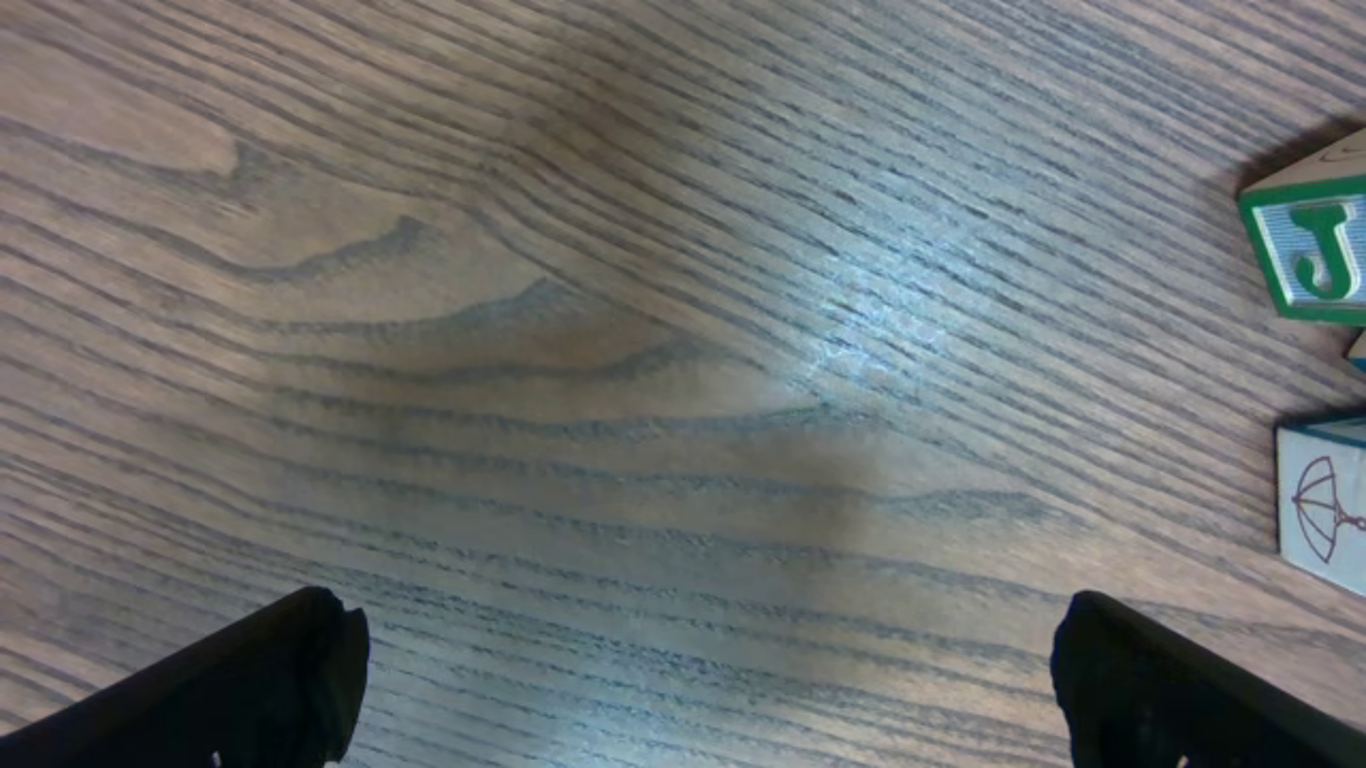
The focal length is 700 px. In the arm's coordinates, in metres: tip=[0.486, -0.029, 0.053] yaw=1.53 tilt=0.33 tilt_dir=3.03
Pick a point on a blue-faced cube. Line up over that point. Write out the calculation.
Blue-faced cube: pixel (1303, 205)
Going straight down, the gripper lands at: (675, 505)
Gap right in the picture ≈ 0.115 m
Gap up in the picture ≈ 0.064 m
Picture right, in the arm's axes = (cos(yaw), sin(yaw)) = (cos(1.53), sin(1.53)) = (0.041, 0.999)
Picture up, in the arm's axes = (-sin(yaw), cos(yaw)) = (-0.999, 0.041)
Move = gap right * picture right + gap up * picture up = 0.115 * (0.041, 0.999) + 0.064 * (-0.999, 0.041) = (-0.059, 0.118) m
New position = tip + move = (0.486, -0.029) + (-0.059, 0.118) = (0.427, 0.089) m
Distance to move = sqrt((-0.059)^2 + 0.118^2) = 0.132 m
Lined up before the move (within 0.02 m)? 0.132 >= 0.02, so no
